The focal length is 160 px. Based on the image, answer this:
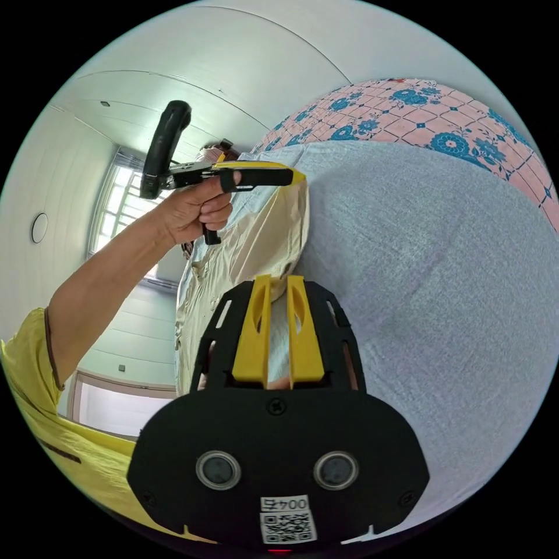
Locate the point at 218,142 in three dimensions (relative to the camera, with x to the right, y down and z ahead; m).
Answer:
(-0.558, -1.275, 1.092)

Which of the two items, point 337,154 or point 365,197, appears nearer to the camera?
point 365,197

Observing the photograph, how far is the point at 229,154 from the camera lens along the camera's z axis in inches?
46.50

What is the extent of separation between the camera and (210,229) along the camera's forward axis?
0.208 metres

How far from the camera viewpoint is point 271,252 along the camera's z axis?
0.285 meters

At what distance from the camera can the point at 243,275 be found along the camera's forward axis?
32.2 centimetres

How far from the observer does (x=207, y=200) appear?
174 millimetres

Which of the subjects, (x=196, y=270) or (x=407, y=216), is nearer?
(x=407, y=216)

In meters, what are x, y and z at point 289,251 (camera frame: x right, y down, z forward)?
(0.015, -0.050, 0.250)

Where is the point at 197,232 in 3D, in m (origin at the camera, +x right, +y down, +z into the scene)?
(-0.118, -0.072, 0.207)

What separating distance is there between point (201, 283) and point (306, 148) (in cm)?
59.5

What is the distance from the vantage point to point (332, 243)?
0.642ft

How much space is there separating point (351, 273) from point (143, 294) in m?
4.658

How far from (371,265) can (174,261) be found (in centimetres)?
448.6

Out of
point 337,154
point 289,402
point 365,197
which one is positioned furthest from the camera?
point 337,154

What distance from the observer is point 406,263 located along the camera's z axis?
122mm

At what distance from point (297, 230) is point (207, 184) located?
146 mm

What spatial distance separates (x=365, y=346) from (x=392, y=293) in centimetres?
5.5

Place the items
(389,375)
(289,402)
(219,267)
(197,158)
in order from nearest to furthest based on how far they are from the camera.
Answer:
(289,402) → (389,375) → (219,267) → (197,158)

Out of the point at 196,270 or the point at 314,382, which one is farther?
the point at 196,270

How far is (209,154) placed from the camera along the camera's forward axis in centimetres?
131.6

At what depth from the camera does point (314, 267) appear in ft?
0.687

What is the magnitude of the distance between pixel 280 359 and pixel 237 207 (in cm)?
51.5
